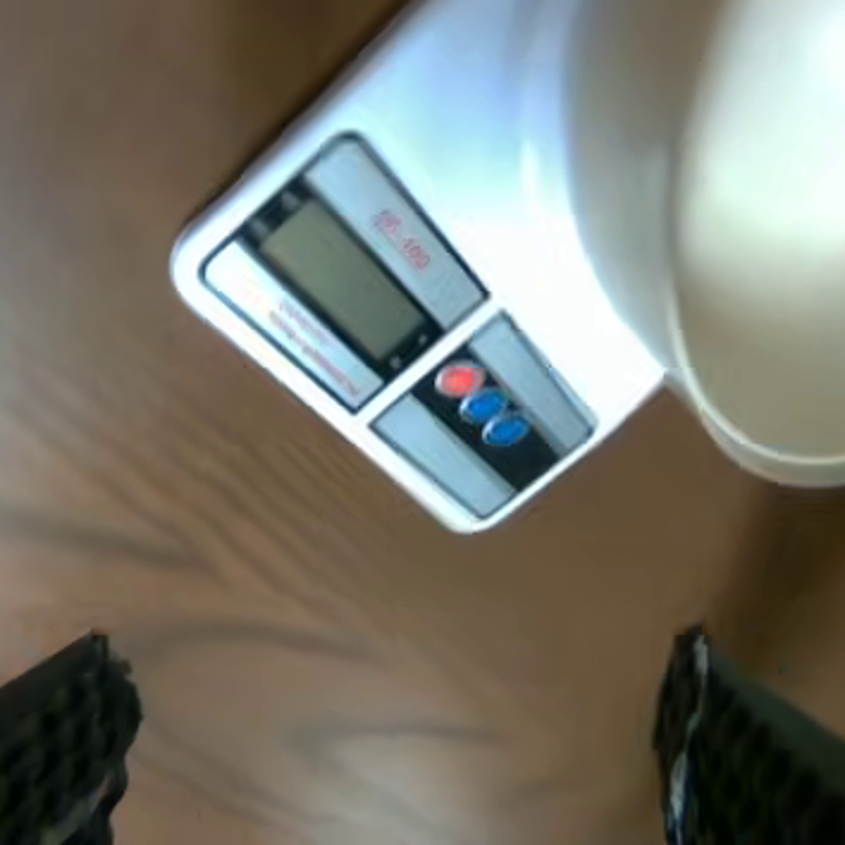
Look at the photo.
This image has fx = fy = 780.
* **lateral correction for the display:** Left
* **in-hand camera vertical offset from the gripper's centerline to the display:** Up 1.7 centimeters
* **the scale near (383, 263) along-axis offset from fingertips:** 14.0 centimeters
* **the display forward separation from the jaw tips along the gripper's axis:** 13.5 centimeters
